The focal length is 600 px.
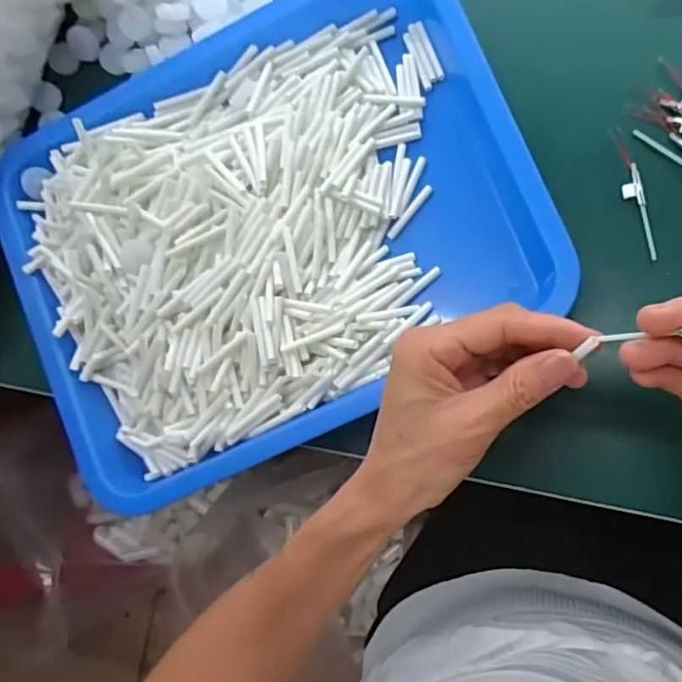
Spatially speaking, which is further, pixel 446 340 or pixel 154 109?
pixel 154 109

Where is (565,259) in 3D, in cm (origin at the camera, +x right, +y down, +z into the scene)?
(12.7, -4.5, 32.4)

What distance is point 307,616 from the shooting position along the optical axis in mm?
324

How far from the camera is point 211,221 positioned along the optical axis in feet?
1.331

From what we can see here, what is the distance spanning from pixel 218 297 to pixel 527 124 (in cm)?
23.0

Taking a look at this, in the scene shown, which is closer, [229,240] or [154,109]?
[229,240]

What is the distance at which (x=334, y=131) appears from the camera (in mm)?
400

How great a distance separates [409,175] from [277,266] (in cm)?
10.1

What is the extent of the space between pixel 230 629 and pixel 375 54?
35.7 centimetres

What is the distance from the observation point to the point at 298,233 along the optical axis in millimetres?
389

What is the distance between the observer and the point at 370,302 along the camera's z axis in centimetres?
37.7

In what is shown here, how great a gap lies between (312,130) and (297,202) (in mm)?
47

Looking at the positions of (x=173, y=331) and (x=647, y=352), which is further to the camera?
(x=173, y=331)

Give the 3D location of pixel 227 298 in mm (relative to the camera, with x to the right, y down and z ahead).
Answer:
(-64, -24, 392)

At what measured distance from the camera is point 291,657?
0.336 m

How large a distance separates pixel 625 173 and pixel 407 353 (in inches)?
7.69

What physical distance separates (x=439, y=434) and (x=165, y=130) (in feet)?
0.971

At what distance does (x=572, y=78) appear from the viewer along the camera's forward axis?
15.59 inches

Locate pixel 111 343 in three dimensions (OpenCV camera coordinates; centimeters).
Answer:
(-13.9, 0.4, 42.4)

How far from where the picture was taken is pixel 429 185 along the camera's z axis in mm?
388

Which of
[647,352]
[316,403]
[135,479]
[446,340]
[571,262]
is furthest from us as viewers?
[135,479]

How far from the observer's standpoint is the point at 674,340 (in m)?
0.221

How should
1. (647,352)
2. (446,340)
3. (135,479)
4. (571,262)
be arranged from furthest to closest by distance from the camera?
(135,479)
(571,262)
(446,340)
(647,352)
